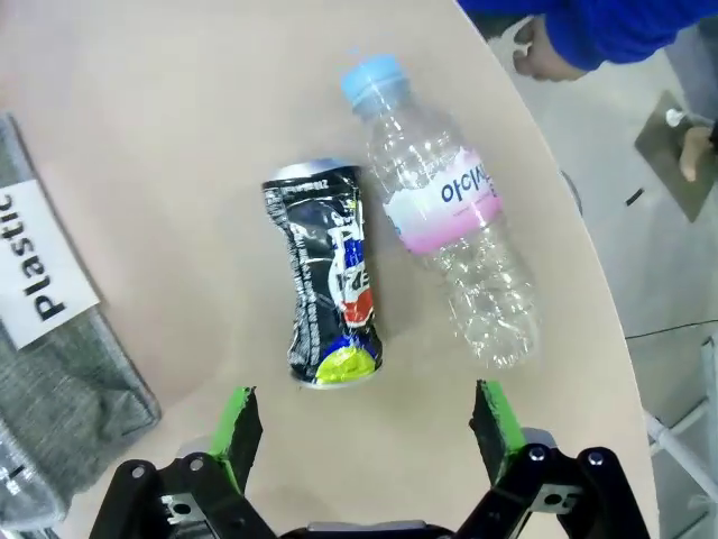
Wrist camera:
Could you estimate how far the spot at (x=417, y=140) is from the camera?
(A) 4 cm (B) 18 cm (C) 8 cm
B
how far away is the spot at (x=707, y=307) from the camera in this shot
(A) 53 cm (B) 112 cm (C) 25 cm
B
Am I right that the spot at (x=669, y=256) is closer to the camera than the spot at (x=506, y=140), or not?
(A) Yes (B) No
B
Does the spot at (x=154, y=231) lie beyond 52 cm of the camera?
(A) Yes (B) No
B
